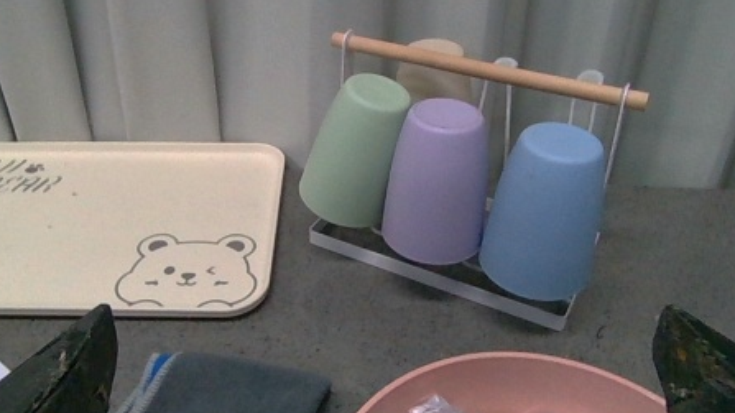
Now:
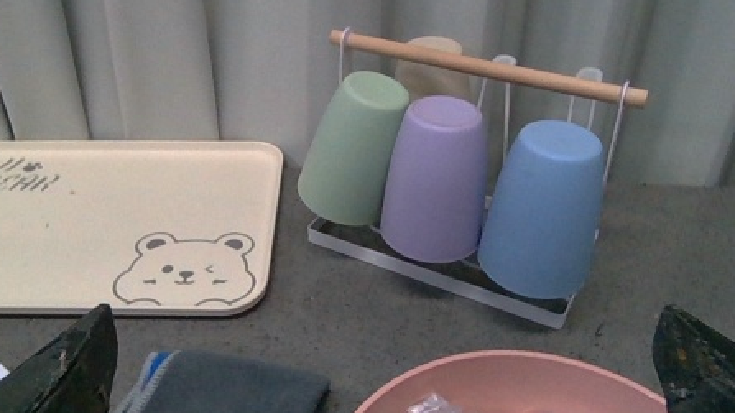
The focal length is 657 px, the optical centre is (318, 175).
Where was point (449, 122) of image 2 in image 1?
[450, 124]
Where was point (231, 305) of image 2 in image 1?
[232, 306]
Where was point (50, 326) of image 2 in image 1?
[51, 327]
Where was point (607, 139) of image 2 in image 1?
[608, 141]
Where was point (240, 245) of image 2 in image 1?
[242, 247]
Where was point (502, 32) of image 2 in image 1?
[503, 34]
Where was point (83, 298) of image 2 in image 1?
[84, 299]
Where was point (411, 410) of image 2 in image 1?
[413, 411]
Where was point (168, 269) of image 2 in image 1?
[170, 270]
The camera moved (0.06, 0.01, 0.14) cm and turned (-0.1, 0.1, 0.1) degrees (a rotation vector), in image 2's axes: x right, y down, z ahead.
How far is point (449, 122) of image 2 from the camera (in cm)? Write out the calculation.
In image 1: (450, 124)
Lens distortion: small
Corrected for the turn = (450, 124) rotated by (0.1, -0.1, -0.1) degrees = (449, 123)
Parallax in y = 123 - 122 = 1 px, too small to triangulate
Estimated depth ≈ 44.7 cm
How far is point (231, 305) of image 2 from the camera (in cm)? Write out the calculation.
In image 1: (232, 306)
Lens distortion: small
Corrected for the turn = (232, 306) rotated by (0.1, -0.1, -0.1) degrees = (231, 305)
Parallax in x = 231 - 231 = 0 px, too small to triangulate
Estimated depth ≈ 51.4 cm
